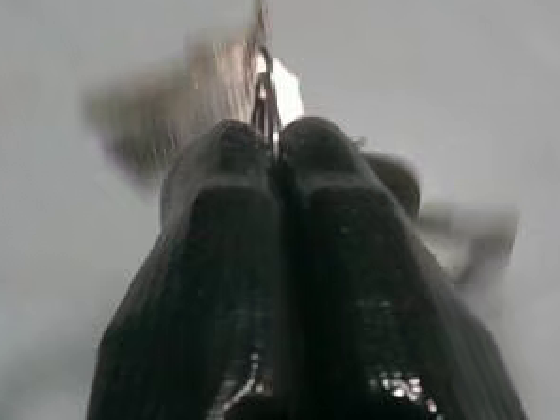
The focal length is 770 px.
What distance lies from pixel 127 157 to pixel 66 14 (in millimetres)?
63

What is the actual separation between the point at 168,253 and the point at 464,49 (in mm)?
149

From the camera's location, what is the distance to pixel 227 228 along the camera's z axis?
0.225 feet

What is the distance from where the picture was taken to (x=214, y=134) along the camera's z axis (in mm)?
105

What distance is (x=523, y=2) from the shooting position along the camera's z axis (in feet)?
0.697

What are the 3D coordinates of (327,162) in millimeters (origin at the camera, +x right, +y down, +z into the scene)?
(5, -5, 83)

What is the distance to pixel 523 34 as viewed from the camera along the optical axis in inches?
8.00

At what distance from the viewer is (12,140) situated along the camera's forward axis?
170mm

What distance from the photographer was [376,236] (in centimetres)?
6.9

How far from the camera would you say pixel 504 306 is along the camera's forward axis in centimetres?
15.0

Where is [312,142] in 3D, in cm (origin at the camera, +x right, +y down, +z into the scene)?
(0.4, -0.8, 9.0)

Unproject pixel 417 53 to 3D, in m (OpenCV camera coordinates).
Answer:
(0.035, -0.040, 0.194)

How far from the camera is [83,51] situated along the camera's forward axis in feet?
0.609

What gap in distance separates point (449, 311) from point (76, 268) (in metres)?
0.102

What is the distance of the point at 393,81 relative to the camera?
185 mm

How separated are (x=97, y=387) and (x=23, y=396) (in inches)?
3.16
